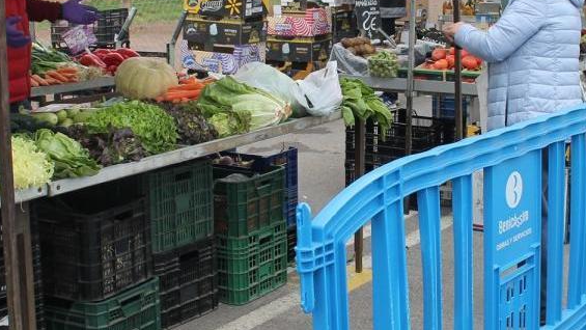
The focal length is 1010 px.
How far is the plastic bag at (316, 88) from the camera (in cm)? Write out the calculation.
Edges: (329, 60), (329, 115)
Physical size ≈ 34.5 cm
Apparent size = 115 - 60 = 55 px
Depth = focal length · physical size / apparent size = 1010 · 34.5 / 55 = 633.5 cm
